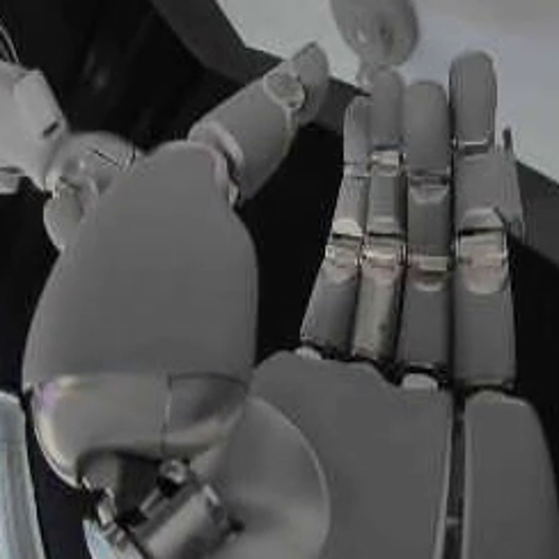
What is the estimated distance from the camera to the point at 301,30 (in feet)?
0.80

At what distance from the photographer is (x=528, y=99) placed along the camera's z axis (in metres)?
0.12

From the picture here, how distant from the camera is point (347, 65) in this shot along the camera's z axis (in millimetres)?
238

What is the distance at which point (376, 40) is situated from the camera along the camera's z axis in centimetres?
15.3

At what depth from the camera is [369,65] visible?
0.18 meters

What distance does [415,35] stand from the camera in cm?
14.4

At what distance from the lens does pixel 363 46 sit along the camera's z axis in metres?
0.17

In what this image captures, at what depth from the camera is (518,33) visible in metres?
0.10
